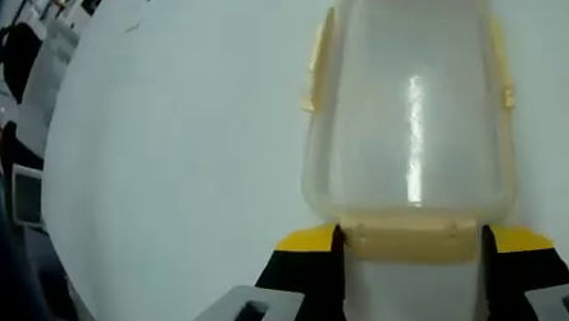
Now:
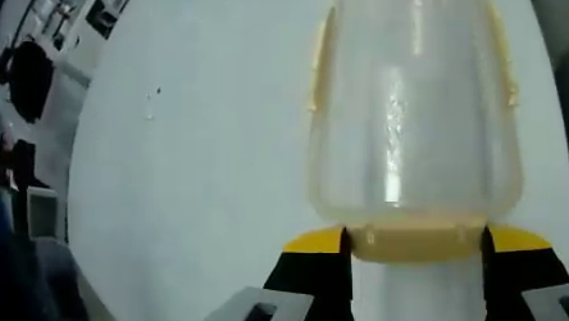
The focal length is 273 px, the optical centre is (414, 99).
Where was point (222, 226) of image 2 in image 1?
[182, 92]
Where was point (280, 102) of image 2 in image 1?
out of view
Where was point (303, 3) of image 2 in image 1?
out of view
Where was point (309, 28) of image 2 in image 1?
out of view
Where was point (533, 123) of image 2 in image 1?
out of view
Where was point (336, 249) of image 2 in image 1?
on the gripper
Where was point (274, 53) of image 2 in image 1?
out of view
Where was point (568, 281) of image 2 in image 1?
on the gripper
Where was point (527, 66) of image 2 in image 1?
out of view
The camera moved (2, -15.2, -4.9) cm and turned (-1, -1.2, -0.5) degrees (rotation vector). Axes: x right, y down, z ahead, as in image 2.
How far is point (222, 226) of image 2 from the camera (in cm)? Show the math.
Match in image 1: (182, 92)
Lens distortion: too large to triangulate
Depth by eye: about 22.2 cm
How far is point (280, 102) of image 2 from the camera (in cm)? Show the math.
Match in image 1: out of view, so can't triangulate
Depth by eye: about 28.1 cm
